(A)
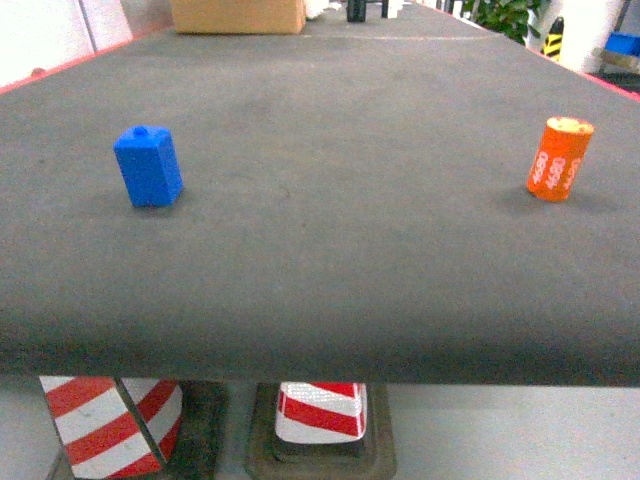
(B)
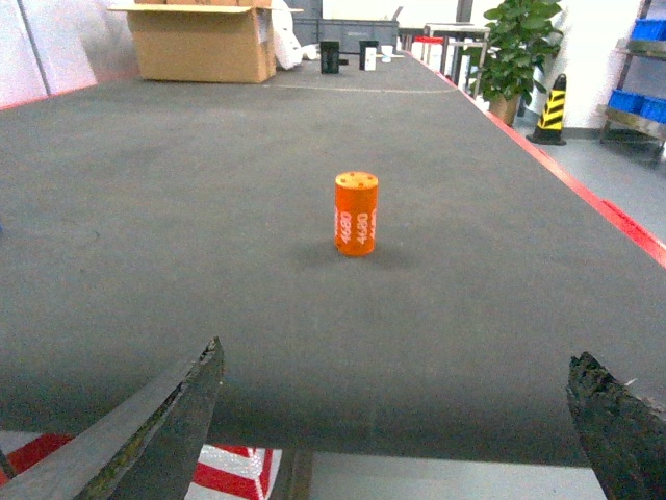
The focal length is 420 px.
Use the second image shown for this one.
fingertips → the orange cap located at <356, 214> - 34.3 cm
